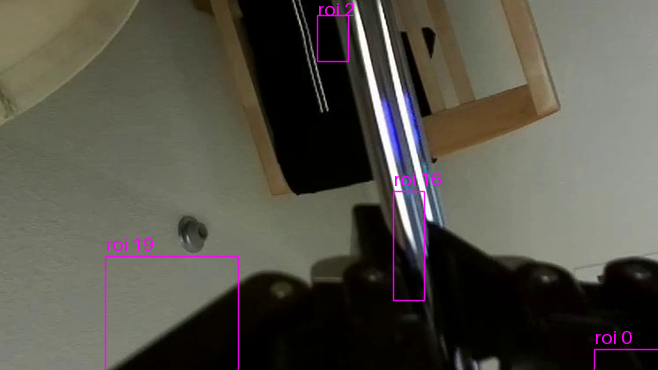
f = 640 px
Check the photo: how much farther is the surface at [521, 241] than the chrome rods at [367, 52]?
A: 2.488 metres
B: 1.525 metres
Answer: B: 1.525 metres
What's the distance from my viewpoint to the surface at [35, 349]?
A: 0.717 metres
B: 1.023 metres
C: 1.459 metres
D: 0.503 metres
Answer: A: 0.717 metres
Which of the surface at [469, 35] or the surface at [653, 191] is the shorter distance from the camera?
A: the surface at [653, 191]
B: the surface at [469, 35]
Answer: B: the surface at [469, 35]
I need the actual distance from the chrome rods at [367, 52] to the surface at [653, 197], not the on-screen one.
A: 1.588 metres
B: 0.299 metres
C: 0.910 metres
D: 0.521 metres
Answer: A: 1.588 metres
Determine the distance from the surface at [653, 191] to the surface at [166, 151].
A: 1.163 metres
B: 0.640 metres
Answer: A: 1.163 metres
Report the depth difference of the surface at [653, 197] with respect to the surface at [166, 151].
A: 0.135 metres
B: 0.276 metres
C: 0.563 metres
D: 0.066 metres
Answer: C: 0.563 metres
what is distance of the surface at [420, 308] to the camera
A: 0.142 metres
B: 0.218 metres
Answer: A: 0.142 metres
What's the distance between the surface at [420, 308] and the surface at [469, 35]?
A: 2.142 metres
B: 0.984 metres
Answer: B: 0.984 metres
